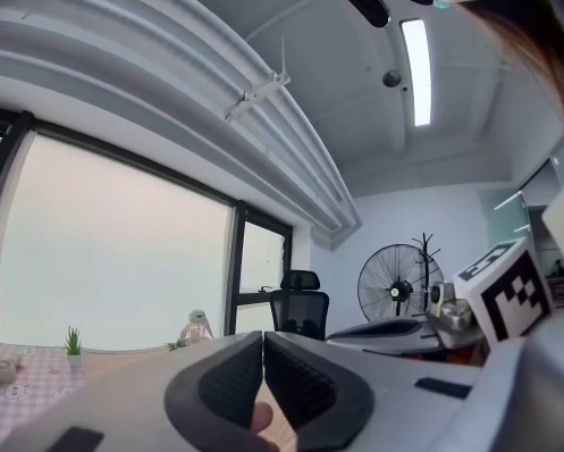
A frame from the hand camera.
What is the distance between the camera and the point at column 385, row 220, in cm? 263.8 cm from the camera.
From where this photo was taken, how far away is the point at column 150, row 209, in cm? 93.7 cm, roughly.
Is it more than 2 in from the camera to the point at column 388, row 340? yes
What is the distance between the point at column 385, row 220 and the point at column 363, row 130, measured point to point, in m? Approximately 1.470 m.
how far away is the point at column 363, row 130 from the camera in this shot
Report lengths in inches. Roughly 96.7 in.
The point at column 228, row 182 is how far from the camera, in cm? Roughly 123.8 cm from the viewpoint.
